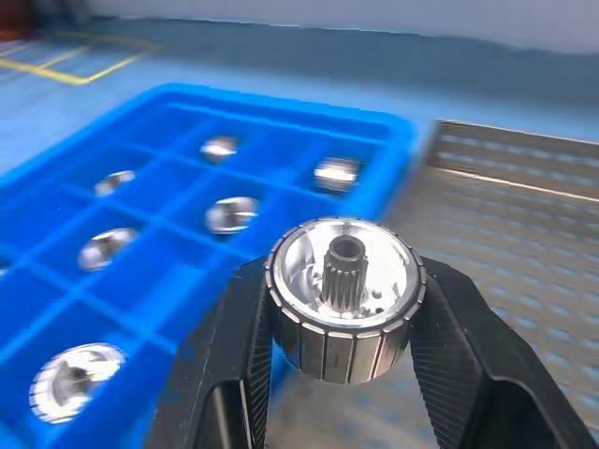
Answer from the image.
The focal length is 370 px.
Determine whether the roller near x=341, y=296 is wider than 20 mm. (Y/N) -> Y.
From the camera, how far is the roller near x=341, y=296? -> ~0.077 m.
